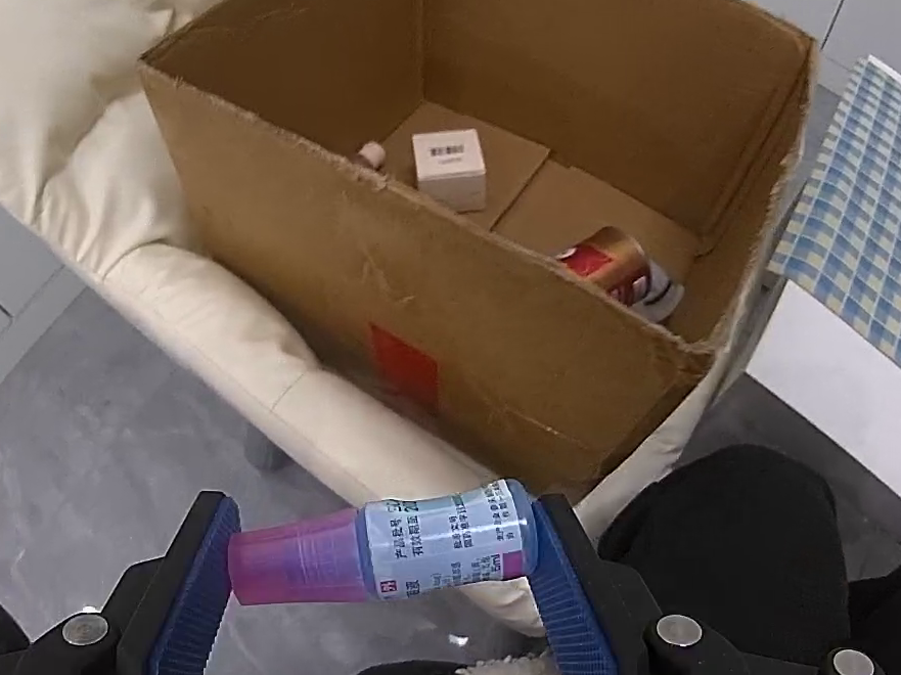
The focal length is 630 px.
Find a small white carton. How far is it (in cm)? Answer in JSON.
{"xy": [450, 165], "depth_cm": 46.0}
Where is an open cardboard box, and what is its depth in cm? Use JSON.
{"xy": [434, 312], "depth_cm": 30.4}
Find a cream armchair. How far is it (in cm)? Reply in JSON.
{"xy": [96, 65], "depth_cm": 36.0}
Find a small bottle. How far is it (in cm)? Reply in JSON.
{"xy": [381, 558], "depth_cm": 10.8}
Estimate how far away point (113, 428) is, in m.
0.922
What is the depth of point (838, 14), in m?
0.980
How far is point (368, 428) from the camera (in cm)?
30.7
